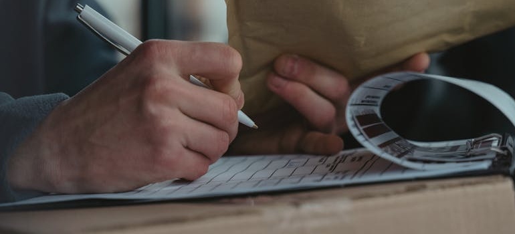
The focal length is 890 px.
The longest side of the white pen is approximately five inches.
